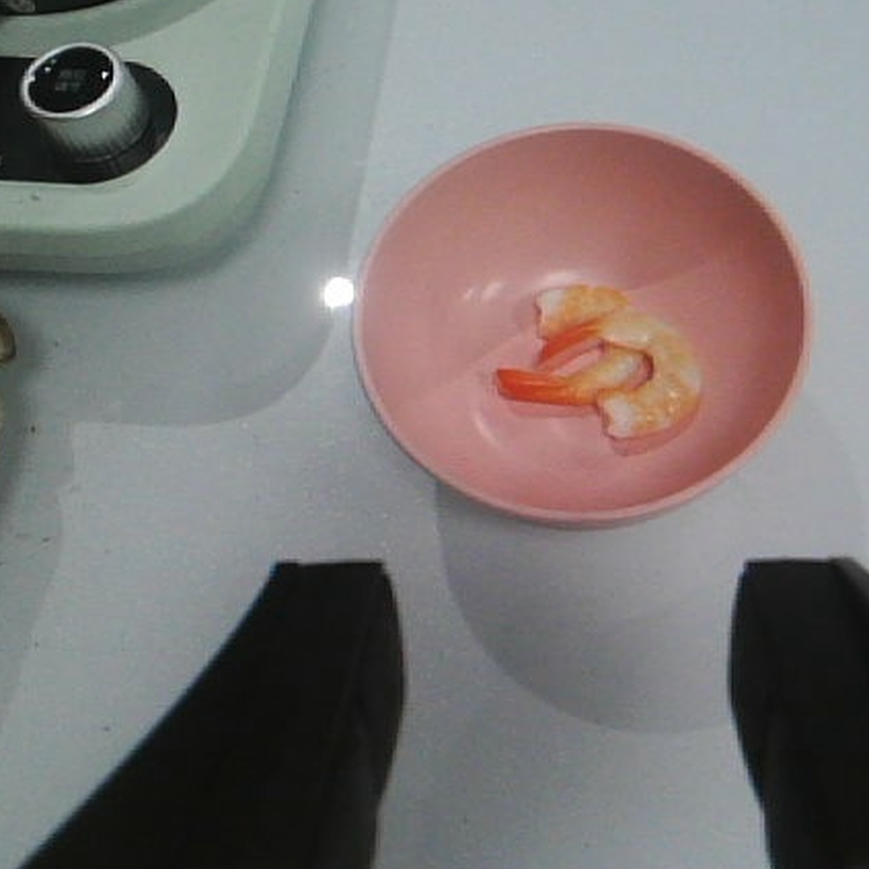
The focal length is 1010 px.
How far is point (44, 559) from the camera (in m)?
0.34
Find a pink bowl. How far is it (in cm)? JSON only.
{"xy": [600, 204], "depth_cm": 34.1}
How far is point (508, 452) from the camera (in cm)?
32.5
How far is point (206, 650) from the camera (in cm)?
31.9
